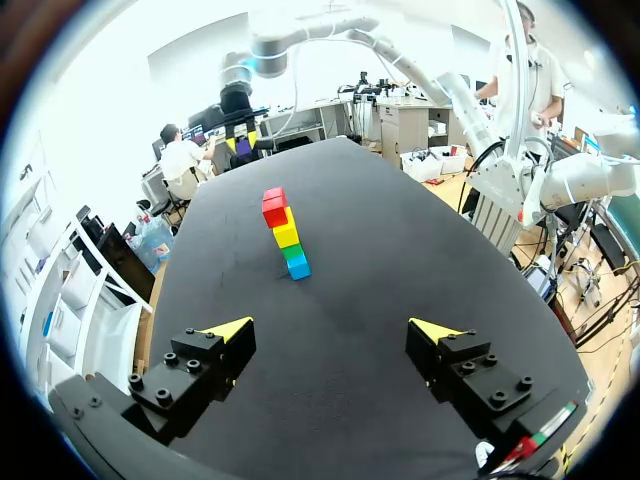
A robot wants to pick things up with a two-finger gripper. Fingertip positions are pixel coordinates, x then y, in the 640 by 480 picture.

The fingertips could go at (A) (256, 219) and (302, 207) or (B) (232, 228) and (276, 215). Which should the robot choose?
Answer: A

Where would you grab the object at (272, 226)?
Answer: [[261, 226], [297, 214]]

